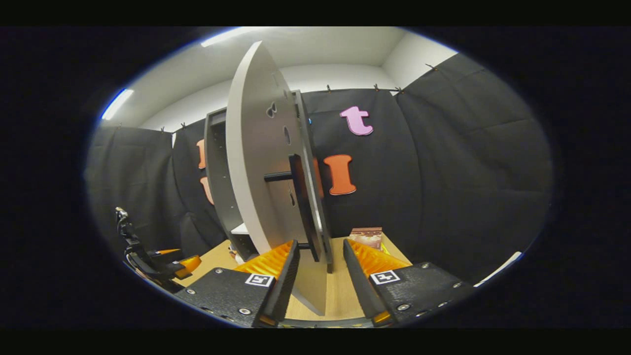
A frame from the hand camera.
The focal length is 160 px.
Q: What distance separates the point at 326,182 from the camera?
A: approx. 1.057 m
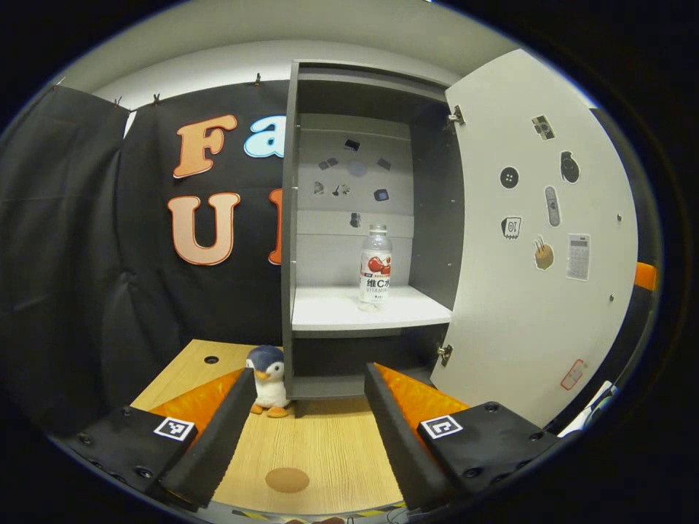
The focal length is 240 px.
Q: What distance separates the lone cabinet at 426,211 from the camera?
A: approx. 0.624 m
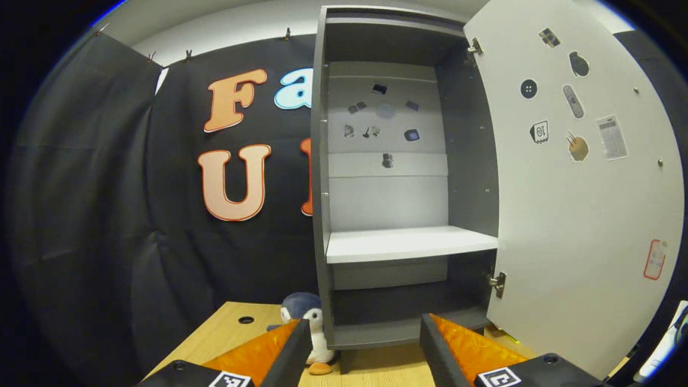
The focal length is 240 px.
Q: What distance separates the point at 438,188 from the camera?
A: approx. 0.678 m
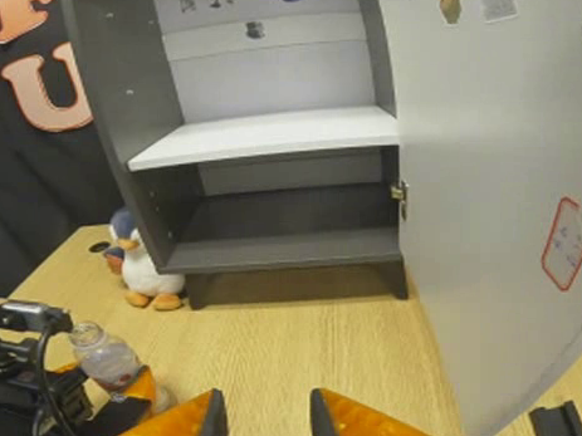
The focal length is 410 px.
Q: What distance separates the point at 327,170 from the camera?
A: approx. 0.939 m
